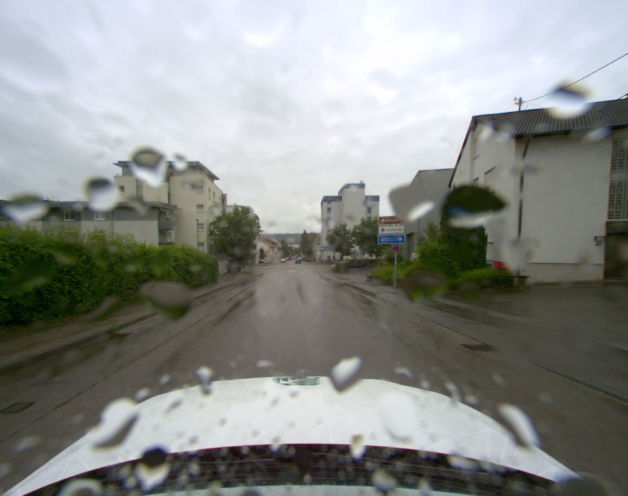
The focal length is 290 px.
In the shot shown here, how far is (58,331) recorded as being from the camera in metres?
6.59

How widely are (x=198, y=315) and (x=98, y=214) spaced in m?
34.2

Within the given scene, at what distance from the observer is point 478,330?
6.76 metres

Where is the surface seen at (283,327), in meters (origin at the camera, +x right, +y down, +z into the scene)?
(-0.77, 1.92, 6.97)

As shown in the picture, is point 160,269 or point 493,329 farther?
point 160,269

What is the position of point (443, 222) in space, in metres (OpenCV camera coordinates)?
(7.02, -1.36, 16.95)

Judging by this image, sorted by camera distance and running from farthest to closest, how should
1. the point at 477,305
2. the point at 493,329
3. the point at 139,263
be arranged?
the point at 139,263
the point at 477,305
the point at 493,329

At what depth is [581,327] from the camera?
21.6 ft

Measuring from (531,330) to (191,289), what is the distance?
50.7ft

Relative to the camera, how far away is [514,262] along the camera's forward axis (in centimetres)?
1490

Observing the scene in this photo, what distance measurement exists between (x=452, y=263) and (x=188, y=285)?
1409 cm

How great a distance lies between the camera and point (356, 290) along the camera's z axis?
670 inches

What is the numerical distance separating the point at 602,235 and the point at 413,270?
327 inches

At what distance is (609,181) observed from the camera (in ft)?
46.6

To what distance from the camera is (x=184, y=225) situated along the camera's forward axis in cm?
4168

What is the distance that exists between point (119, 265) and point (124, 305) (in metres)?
1.49

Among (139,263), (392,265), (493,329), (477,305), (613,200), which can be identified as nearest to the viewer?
(493,329)

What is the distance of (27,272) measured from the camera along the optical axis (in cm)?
602

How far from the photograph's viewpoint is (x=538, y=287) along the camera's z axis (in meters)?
14.7

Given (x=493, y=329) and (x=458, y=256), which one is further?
(x=458, y=256)

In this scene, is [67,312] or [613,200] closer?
[67,312]

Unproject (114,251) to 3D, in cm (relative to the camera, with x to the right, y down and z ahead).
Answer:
(-705, 12, 980)

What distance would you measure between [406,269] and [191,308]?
13.2 meters
